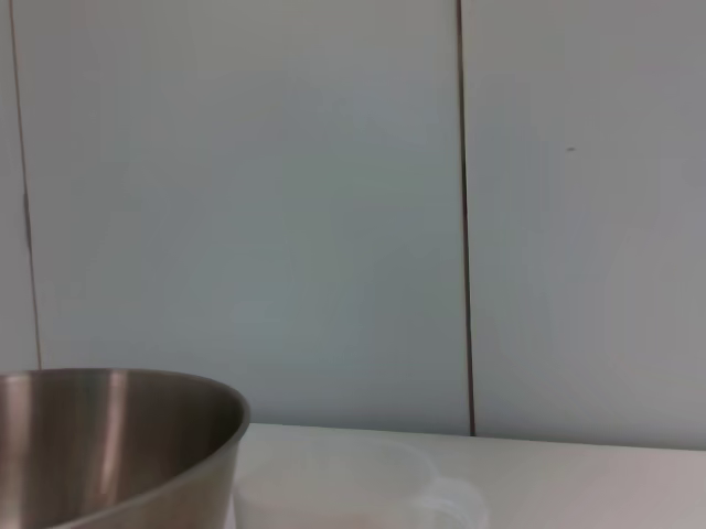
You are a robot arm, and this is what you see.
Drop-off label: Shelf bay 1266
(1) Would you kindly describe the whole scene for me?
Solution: A shiny, round, open container sits at the lower left, partly cut off by the edge of the photo. Beside it, a pale, see-through object with a handle-like loop is faintly visible on a white surface. Behind them is a plain greyish wall divided by thin, dark vertical seams.
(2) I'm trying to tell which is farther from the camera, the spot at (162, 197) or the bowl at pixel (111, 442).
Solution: The spot at (162, 197).
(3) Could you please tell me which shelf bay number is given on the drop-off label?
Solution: Shelf bay 1266
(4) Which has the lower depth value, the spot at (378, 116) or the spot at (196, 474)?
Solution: The spot at (196, 474).
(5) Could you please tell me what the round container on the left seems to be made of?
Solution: Shiny metal, perhaps stainless steel
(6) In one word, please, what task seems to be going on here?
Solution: Pouring
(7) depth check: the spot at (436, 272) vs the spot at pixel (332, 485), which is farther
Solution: The spot at (436, 272).
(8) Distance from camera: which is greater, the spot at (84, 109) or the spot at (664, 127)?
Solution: The spot at (84, 109).
